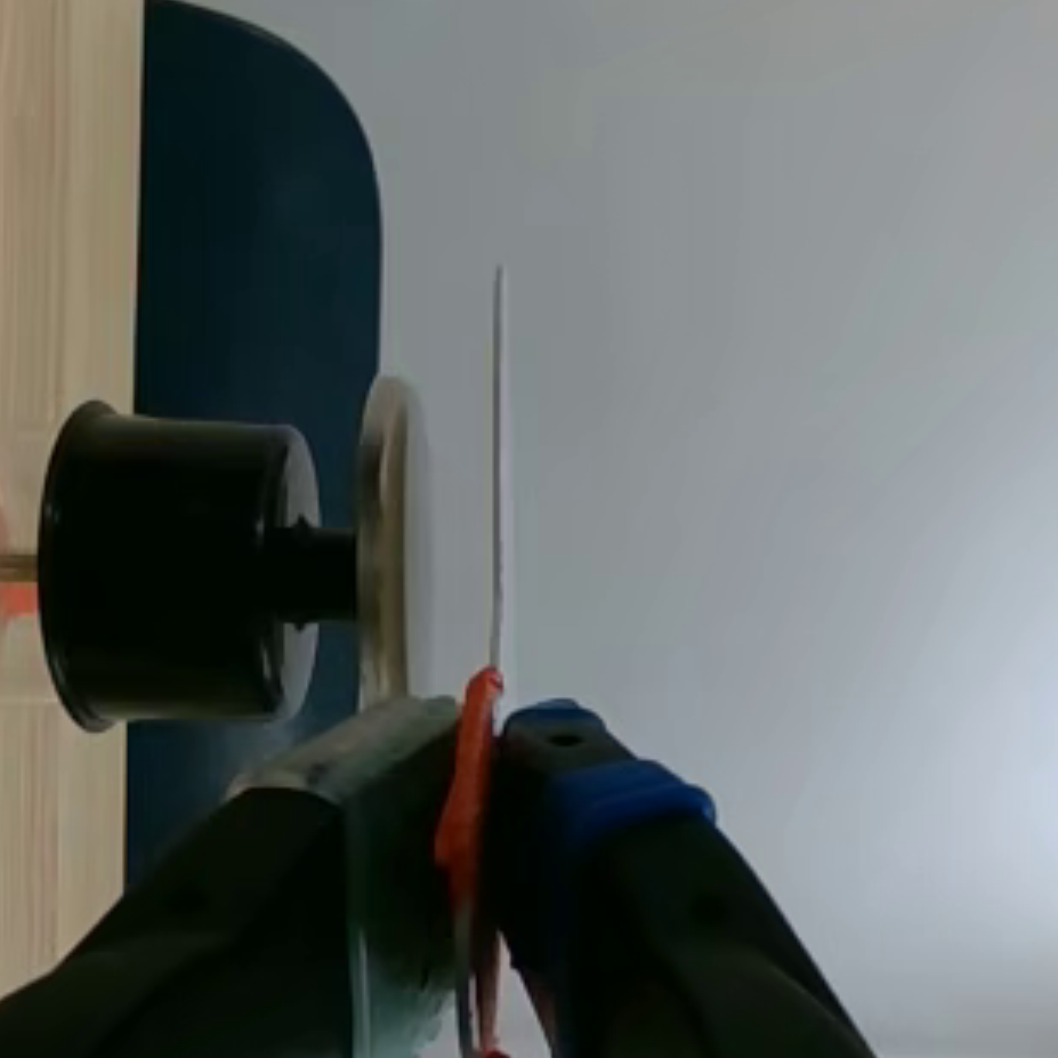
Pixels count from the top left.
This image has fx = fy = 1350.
For a two-finger grasp, how wide is the black stopper located at (193, 573)? Answer in mm.
Answer: 35 millimetres
